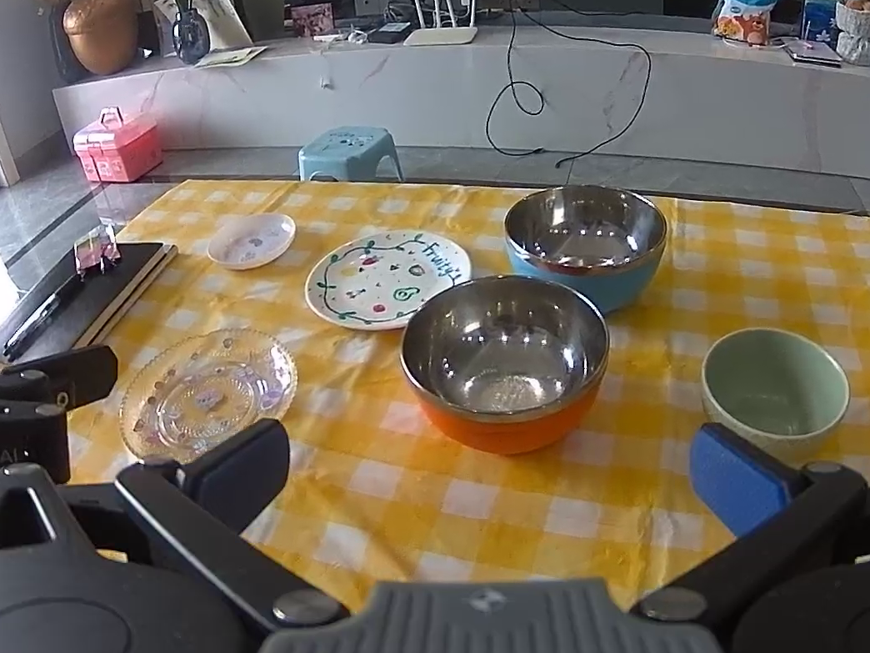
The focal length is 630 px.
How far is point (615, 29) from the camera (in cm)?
164.0
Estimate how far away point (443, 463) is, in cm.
38.7
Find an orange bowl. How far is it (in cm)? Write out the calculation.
Pixel: (507, 364)
Endpoints: (403, 334), (598, 390)
Size in the image = sqrt((598 - 403)^2 + (390 - 334)^2) = 203 px
Real size: about 12.5 cm
Depth = focal length * real size / size in the image = 630 * 12.5 / 203 = 38.8 cm
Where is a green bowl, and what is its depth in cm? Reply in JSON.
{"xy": [775, 392], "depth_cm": 38.8}
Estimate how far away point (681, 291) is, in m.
0.51
